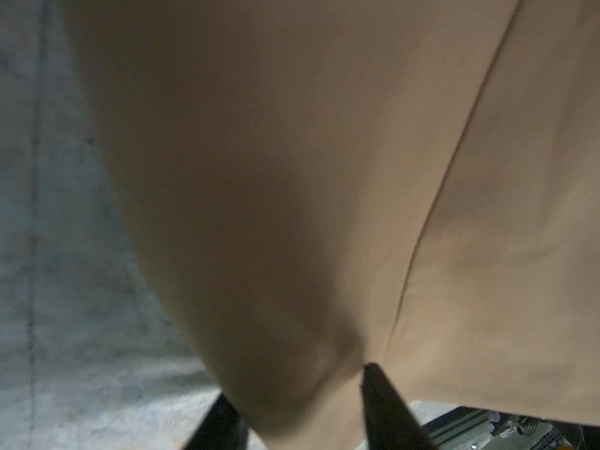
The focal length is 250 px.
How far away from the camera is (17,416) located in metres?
0.073

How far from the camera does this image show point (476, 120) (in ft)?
0.230

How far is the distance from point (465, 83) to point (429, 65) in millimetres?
13

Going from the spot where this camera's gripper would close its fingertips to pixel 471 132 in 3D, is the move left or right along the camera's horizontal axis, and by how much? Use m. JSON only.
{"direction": "right", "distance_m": 0.047}

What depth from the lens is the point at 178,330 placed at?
0.078 meters

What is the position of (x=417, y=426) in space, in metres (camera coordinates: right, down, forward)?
(0.030, 0.048, 0.064)

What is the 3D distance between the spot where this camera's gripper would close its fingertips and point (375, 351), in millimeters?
36

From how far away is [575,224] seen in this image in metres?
0.088

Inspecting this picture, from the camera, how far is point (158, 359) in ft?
0.268

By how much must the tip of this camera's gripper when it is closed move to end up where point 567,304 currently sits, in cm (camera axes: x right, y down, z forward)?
(11.0, -1.9, 0.8)

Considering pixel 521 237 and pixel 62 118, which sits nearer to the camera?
pixel 62 118

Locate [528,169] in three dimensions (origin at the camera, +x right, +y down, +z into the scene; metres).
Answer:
(0.072, -0.016, 0.077)

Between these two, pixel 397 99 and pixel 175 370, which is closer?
pixel 397 99

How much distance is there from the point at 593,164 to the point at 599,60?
30 millimetres

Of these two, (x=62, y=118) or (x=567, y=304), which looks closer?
(x=62, y=118)

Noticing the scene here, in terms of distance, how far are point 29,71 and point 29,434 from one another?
9.5 cm

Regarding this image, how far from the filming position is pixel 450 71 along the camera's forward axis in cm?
6.2

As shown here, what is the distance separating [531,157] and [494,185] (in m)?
0.013

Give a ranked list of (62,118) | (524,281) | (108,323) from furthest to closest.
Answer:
(524,281) > (108,323) > (62,118)

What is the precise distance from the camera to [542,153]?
76mm

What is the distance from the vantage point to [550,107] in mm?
71

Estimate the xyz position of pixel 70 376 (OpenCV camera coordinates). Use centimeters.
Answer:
(-6.5, 4.0, 7.3)

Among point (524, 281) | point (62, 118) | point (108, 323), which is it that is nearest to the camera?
point (62, 118)

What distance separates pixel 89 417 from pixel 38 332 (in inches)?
1.44

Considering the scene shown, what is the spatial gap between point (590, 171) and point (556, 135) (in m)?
0.020

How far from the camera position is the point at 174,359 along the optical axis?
0.084 meters
